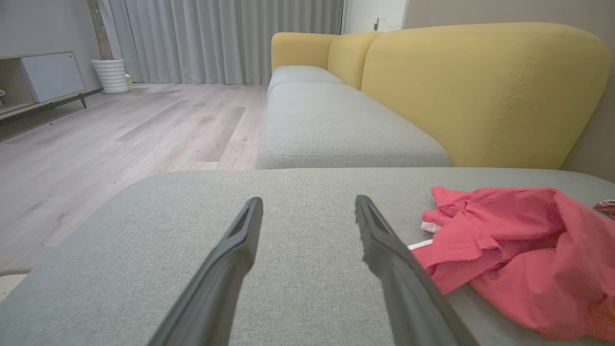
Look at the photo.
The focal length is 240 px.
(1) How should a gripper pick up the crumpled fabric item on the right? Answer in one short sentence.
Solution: Pinch a raised fold of the cloth between the fingers and lift it gently.
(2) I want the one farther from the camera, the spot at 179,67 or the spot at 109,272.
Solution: spot at 179,67
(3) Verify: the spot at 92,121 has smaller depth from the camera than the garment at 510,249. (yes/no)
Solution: No
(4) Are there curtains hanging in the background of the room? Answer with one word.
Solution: Yes
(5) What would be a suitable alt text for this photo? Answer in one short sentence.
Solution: A gripper reaches over a grey seat with crumpled red fabric on it, in a living room with a yellow-backed sofa.
